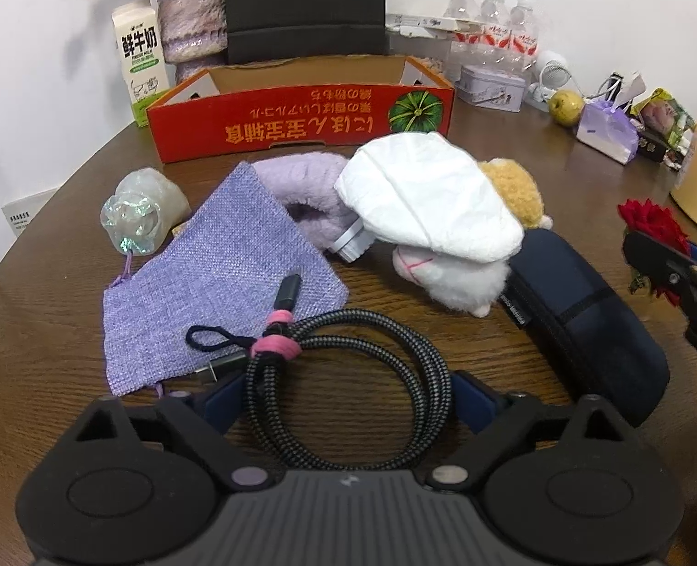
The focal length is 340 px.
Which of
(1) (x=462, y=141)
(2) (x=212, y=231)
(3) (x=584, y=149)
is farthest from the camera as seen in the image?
(3) (x=584, y=149)

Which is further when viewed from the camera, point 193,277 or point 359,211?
point 193,277

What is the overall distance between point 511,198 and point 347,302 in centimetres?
12.3

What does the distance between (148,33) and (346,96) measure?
15.38 inches

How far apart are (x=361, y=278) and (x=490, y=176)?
0.11 m

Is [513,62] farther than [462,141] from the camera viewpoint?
Yes

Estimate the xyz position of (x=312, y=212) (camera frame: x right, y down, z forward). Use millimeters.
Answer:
(-21, -41, 198)

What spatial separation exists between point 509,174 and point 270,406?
0.20m

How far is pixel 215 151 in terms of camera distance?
0.33 metres

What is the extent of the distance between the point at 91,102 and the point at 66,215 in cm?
51.8

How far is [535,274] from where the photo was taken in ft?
0.56

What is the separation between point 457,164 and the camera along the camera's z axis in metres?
0.18

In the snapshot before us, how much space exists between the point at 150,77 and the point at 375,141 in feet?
1.57

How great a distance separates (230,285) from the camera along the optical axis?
18.9cm

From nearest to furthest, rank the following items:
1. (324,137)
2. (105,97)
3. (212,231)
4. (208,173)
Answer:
(212,231) → (208,173) → (324,137) → (105,97)

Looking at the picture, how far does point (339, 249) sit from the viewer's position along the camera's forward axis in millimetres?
193

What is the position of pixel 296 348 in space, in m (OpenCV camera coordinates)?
(-0.024, 0.029, 0.152)

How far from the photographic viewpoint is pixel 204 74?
1.390ft

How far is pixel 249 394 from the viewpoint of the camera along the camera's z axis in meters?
0.13

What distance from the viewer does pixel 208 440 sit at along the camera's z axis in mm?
69

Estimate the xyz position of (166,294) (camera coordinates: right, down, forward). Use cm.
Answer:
(-11.1, 0.6, 18.7)

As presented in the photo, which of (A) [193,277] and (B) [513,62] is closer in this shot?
(A) [193,277]

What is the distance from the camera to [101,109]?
562 millimetres
